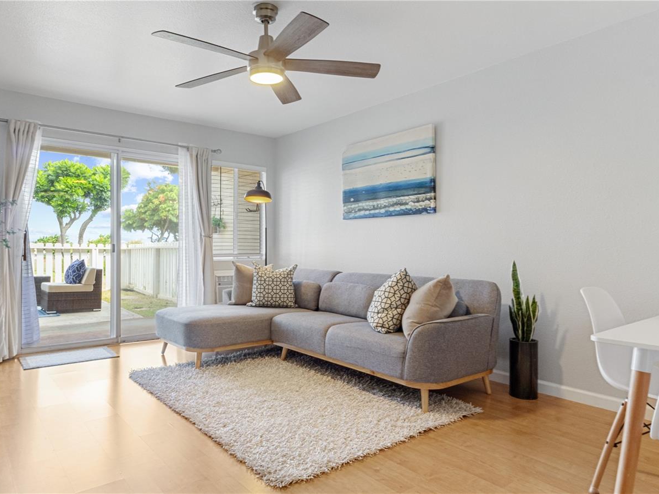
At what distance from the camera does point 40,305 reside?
471cm

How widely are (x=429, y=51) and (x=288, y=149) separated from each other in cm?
289

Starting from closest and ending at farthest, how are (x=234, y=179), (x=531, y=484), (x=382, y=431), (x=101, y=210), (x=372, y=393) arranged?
(x=531, y=484)
(x=382, y=431)
(x=372, y=393)
(x=101, y=210)
(x=234, y=179)

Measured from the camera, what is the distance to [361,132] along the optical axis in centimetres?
478

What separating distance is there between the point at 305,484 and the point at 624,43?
3.18 metres

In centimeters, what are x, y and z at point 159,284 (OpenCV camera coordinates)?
(-197, 44, 540)

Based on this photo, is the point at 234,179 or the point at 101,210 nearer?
the point at 101,210

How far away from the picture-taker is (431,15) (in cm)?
279

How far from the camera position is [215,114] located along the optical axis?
5059mm

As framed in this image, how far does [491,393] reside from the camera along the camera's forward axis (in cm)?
318

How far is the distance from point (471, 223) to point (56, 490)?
314cm

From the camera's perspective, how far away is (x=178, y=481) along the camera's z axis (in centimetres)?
204

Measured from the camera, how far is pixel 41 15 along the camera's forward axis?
291 cm

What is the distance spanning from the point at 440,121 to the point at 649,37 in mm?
1611

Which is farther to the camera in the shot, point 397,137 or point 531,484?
point 397,137

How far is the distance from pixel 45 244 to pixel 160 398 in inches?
100

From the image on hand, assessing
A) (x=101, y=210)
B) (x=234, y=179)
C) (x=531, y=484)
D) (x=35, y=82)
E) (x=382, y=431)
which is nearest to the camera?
(x=531, y=484)

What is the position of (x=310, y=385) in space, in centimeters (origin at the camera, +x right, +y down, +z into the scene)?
(-13, 101, 331)

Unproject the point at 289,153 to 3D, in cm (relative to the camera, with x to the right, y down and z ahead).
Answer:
(-51, -121, 589)

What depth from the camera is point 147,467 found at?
2178mm

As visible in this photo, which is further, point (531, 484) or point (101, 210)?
point (101, 210)

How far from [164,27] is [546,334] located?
337cm

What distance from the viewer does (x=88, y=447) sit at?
7.91ft
